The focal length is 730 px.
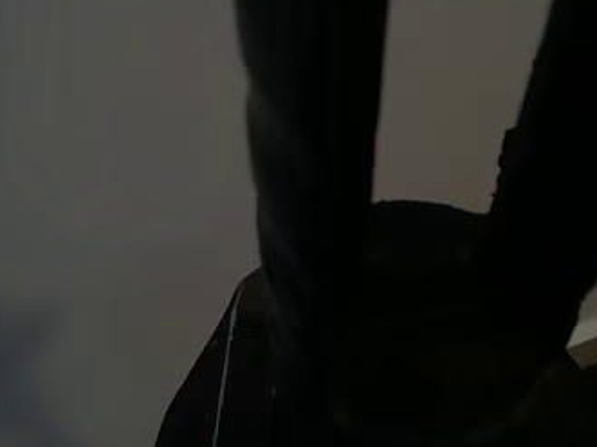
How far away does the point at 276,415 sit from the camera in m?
0.073

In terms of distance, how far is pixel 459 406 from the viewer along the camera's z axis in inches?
2.44

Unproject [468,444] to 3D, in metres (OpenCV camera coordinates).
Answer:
(0.014, 0.018, 0.062)

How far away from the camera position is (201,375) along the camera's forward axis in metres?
0.079

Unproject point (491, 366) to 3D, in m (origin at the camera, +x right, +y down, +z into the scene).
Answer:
(0.017, 0.012, 0.063)

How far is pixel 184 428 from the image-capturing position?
0.075 meters

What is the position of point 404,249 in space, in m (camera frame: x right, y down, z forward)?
(0.010, 0.002, 0.068)

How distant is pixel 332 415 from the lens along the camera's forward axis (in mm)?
63

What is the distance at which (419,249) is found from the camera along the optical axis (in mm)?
68

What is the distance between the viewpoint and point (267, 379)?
77 millimetres

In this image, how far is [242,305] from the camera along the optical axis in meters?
0.084

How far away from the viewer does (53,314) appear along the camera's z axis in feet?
1.147
